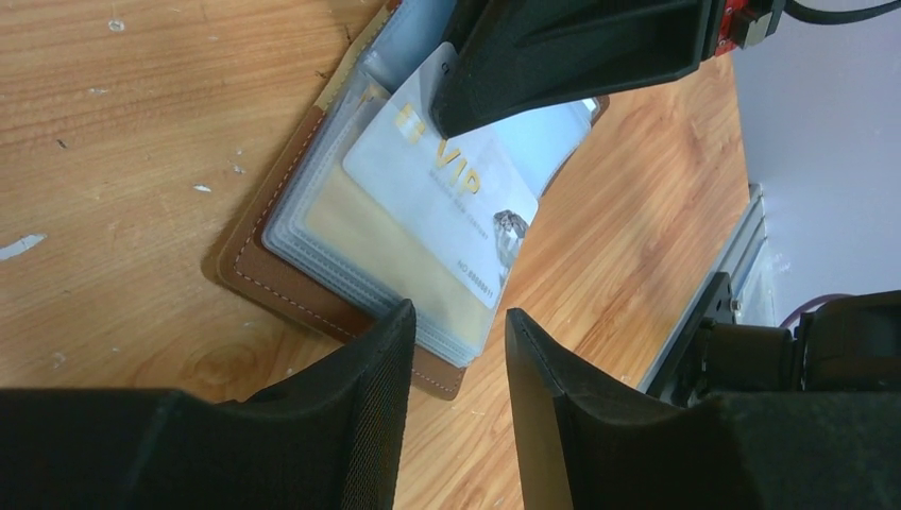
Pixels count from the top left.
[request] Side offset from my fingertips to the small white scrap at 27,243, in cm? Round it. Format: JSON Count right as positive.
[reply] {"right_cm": -9}
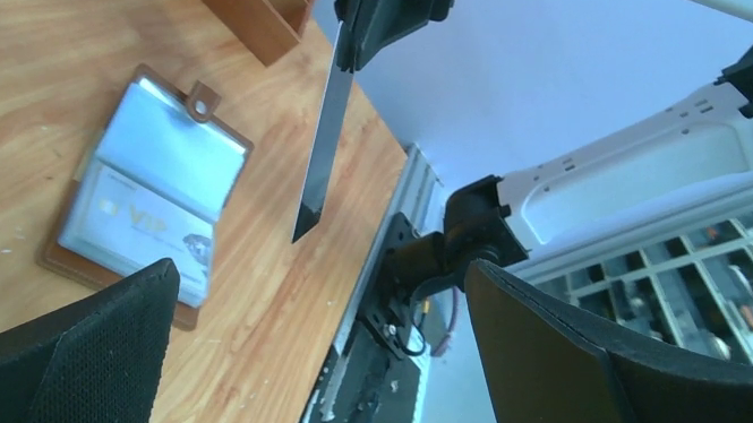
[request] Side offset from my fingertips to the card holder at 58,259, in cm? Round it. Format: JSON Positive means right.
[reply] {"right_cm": -14}
